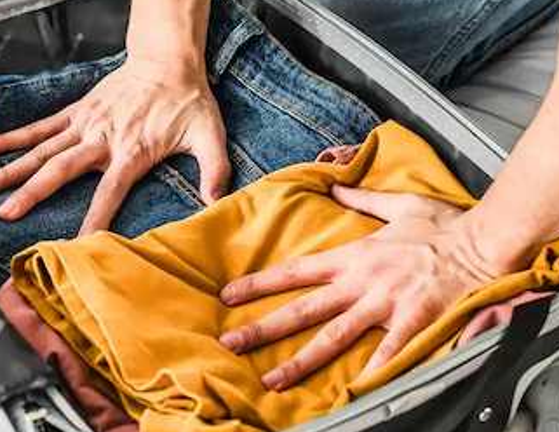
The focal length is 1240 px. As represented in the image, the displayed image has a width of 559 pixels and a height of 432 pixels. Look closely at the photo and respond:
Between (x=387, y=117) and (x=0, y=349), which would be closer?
(x=0, y=349)

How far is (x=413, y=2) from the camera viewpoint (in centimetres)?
117

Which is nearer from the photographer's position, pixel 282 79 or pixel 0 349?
pixel 0 349

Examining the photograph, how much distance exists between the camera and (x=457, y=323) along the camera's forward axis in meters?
0.82

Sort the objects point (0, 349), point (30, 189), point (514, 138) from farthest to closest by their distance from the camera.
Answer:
point (514, 138) → point (30, 189) → point (0, 349)

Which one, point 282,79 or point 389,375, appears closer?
point 389,375

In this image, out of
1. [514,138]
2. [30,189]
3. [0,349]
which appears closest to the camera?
[0,349]

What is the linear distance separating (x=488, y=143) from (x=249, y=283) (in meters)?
0.22

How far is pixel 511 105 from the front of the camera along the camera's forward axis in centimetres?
118

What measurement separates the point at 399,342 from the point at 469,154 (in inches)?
7.6

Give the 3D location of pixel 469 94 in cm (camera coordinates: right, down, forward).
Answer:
(18, -12, 121)

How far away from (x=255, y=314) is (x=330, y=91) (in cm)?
24

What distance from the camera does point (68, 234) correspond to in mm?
967

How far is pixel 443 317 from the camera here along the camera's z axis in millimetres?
811

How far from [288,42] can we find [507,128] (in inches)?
8.8

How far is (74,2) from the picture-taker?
1100 mm

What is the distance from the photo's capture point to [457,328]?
824 mm

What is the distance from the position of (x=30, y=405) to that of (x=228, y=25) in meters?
0.44

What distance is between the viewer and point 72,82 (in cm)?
106

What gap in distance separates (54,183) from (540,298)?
39 centimetres

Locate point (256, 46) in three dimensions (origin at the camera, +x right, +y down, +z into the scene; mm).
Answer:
(-19, -145, 1065)

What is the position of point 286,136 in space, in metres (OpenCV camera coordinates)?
(0.01, -0.07, 1.02)

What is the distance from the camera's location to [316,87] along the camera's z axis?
103cm
